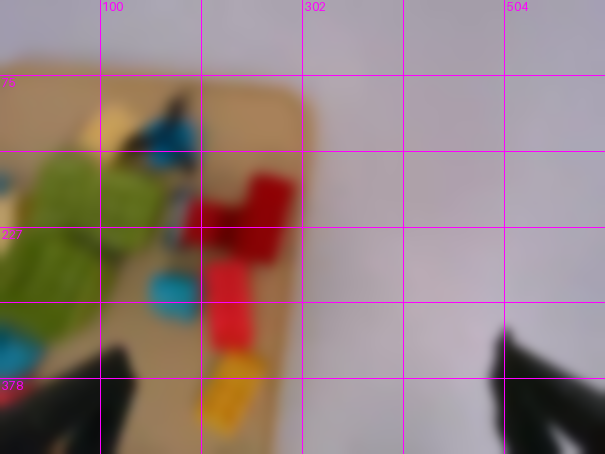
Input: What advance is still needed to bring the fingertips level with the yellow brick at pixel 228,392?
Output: 114mm.
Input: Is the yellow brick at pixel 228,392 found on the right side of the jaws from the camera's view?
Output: No.
